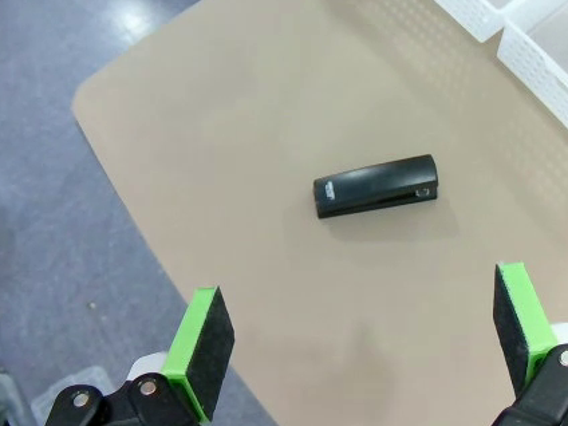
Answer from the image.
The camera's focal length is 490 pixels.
max dimension of the stapler located at (375, 186) - 0.114 m
the stapler located at (375, 186) depth value - 0.434 m
